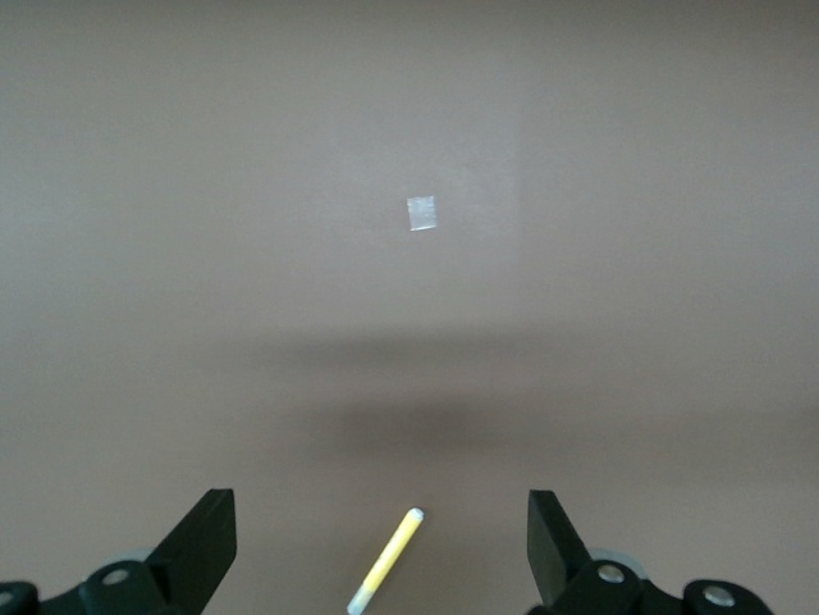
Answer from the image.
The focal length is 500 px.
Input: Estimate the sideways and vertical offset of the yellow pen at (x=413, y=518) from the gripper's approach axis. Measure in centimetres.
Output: right 1.0 cm / down 17.1 cm
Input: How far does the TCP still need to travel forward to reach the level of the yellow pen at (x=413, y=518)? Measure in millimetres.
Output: 317 mm
